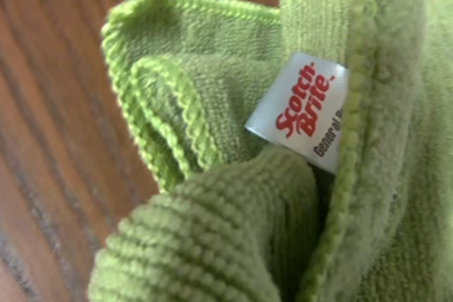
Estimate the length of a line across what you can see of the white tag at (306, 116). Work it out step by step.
Real size ≈ 2.6 cm
Edges: (291, 147), (334, 63)
Size in pixels = √((334 - 291)² + (147 - 63)²) = 94 px
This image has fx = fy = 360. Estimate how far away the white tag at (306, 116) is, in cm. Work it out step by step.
Distance from the camera = focal length · real size / size in pixels = 360 · 2.6 / 94 = 10.0 cm
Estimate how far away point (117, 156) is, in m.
0.110
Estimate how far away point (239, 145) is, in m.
0.097
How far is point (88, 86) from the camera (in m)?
0.110
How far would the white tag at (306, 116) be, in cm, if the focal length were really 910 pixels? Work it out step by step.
Distance from the camera = focal length · real size / size in pixels = 910 · 2.6 / 94 = 25.2 cm
